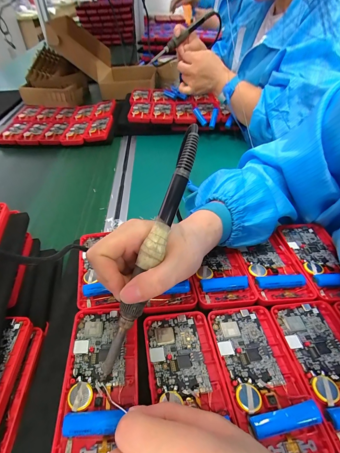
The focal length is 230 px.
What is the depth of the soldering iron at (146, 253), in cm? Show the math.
Edge pixels: (195, 124), (106, 378)
True size across the line of sight ≈ 21.8 cm
Size in the image = √((195 − 106)² + (378 − 124)²) = 269 px
Distance from the camera = focal length × true size / size in the image = 230 × 21.8 / 269 = 18.6 cm
